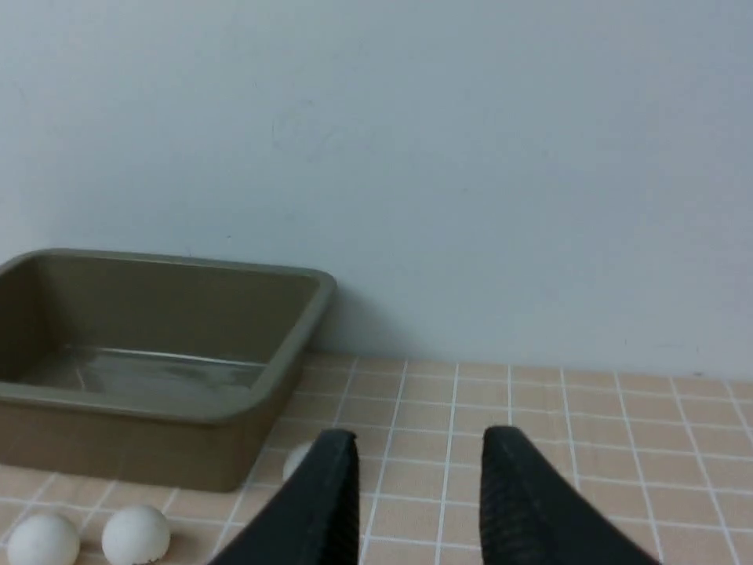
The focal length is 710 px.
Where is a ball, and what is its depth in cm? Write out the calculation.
Pixel: (136, 528)
Edges: (103, 534), (169, 534)
Apparent size = 169 - 103 = 66 px
Actual size ≈ 3.9 cm
Distance = focal length × actual size / apparent size = 710 × 3.9 / 66 = 42.0 cm
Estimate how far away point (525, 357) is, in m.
0.666
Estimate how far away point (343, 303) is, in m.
0.665
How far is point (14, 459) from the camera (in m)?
0.527
